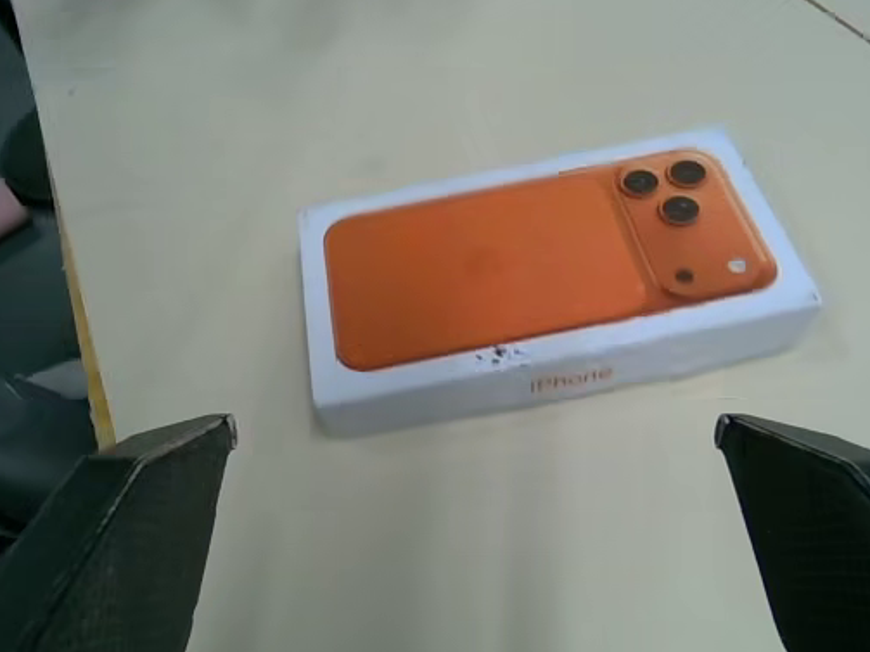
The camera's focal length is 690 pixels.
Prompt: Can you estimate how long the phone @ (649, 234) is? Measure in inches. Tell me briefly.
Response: 5.8 in or so.

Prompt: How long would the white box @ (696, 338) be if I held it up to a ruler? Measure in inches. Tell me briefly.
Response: Roughly 6.5 in at its longest.

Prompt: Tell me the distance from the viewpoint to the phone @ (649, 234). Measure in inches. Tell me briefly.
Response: Depth: 9.2 in.

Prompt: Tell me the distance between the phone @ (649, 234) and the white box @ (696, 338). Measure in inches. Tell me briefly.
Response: Somewhere around 1.6 in.

